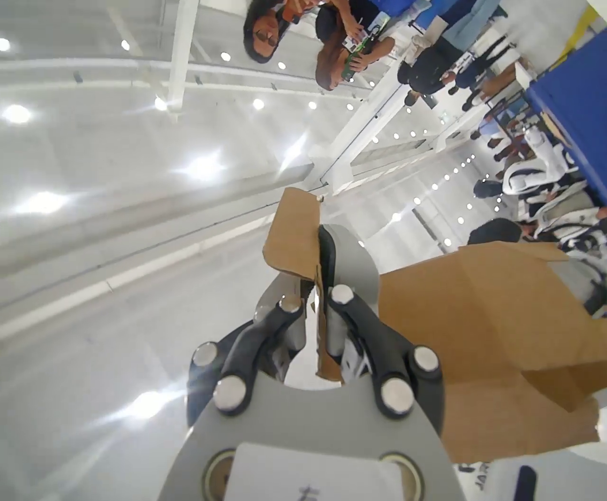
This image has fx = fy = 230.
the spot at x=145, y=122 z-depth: 117.6 in
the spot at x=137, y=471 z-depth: 80.1 in
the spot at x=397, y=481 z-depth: 1.7 in
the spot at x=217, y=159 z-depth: 137.1 in
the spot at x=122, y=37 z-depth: 108.8 in
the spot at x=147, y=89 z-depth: 118.5 in
